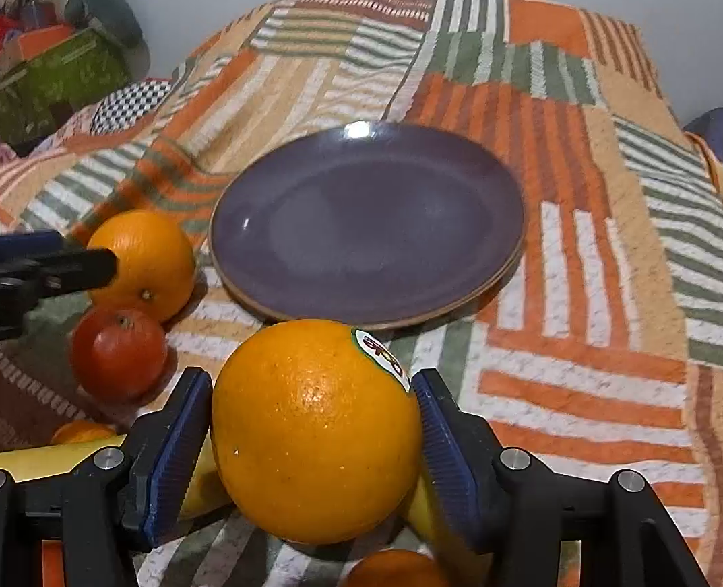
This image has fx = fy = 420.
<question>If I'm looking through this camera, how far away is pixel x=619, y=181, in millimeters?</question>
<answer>About 266 millimetres.</answer>
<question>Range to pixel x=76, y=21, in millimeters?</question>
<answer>About 983 millimetres.</answer>
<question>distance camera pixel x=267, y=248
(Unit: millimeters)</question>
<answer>About 241 millimetres.</answer>
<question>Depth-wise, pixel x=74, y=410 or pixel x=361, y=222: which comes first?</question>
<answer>Pixel x=74, y=410.</answer>
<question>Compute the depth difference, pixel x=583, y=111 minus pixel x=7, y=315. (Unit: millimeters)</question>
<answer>About 244 millimetres.</answer>
